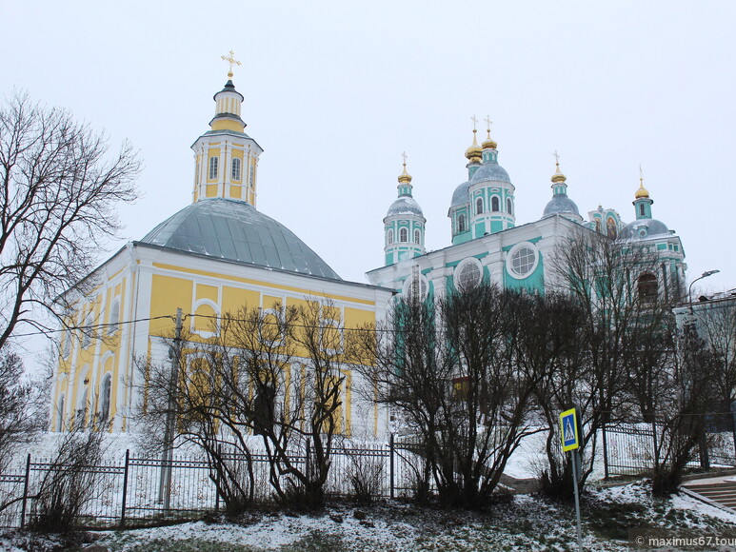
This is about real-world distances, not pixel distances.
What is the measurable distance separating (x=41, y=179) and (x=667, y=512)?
43.2 ft

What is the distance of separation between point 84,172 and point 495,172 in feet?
120

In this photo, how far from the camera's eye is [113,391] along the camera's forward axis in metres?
25.7

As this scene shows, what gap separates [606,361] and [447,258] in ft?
93.2

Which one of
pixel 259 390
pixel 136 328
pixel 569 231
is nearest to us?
pixel 259 390

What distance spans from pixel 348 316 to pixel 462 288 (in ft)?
44.4

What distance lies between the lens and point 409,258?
5081 centimetres

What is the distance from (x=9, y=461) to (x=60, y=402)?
62.6 feet

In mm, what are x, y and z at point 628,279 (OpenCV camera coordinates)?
(7945, 102, 23589)

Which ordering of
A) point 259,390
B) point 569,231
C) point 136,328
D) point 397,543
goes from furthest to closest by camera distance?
point 569,231
point 136,328
point 259,390
point 397,543

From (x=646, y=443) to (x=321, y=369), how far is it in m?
8.15

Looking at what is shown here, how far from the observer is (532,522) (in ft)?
47.1

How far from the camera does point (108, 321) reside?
28.0 meters

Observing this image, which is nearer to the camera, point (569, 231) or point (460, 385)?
point (460, 385)

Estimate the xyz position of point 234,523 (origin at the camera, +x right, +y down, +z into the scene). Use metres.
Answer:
(-2.28, 4.24, 13.26)

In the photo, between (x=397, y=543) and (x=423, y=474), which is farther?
(x=423, y=474)

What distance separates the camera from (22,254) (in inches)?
516

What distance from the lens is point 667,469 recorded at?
54.0ft

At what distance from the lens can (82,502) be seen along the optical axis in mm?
12620

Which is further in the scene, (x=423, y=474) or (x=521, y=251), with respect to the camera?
(x=521, y=251)

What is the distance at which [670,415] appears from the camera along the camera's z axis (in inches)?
723

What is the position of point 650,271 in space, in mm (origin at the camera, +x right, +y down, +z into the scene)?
(8943, -135, 24494)

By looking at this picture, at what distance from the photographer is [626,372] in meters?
18.0
